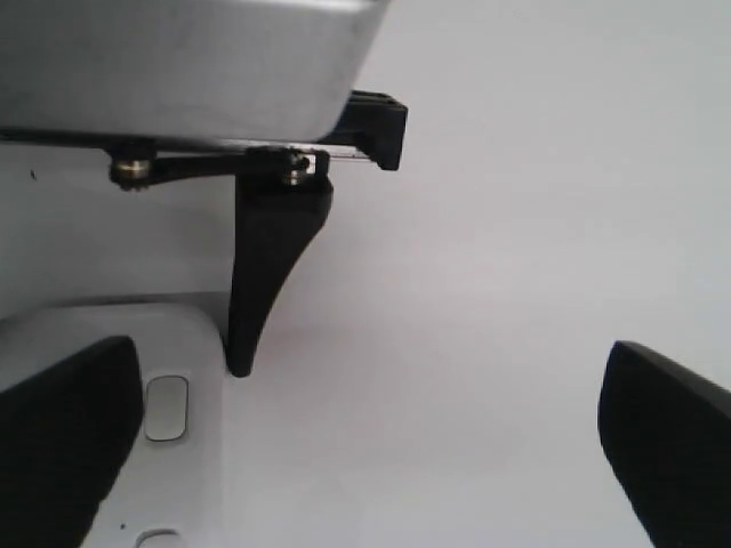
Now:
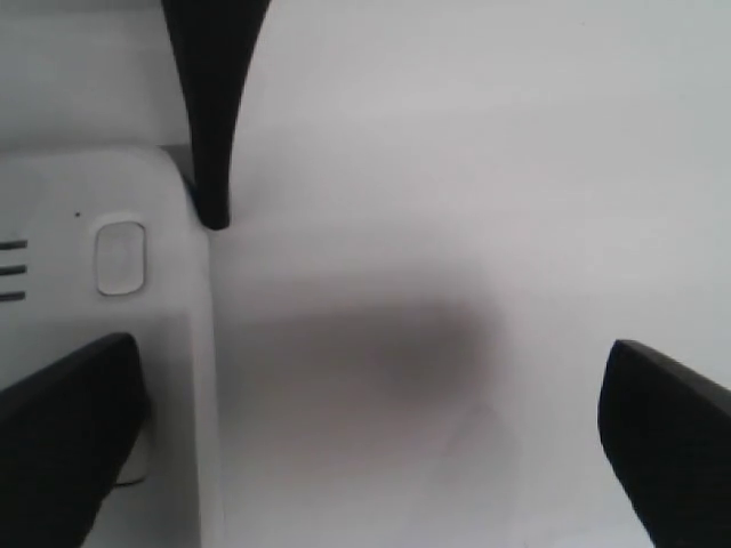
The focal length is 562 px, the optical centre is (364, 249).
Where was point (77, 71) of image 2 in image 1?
[126, 232]
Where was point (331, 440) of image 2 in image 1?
out of view
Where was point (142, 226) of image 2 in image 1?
[186, 380]
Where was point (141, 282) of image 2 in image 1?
[183, 429]
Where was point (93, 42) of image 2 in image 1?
[142, 209]
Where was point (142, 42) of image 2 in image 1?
[182, 212]
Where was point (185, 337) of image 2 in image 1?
[212, 475]
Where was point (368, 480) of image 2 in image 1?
out of view
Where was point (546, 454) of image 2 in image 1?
out of view
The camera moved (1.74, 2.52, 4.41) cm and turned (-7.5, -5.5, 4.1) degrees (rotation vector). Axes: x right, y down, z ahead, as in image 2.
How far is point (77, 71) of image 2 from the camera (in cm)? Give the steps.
Same point in image 1: (126, 232)
Lens distortion: small
With the camera's turn undone = (126, 232) rotated by (7.5, 5.5, -4.1) degrees = (182, 174)
Disparity in x = 182 - 77 = 105 px
Pixels from centre = 182 - 364 = -182 px
Depth = (focal length * move right - pixels from centre * move ahead) / disparity = (562 * 1.74 - (-182) * 4.41) / 105 = (977.88 - (-802.62)) / 105 = 1780.5 / 105 = 17.0 cm
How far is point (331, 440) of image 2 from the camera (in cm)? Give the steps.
Same point in image 1: out of view, so can't triangulate
Depth by eye ~ 14.5 cm
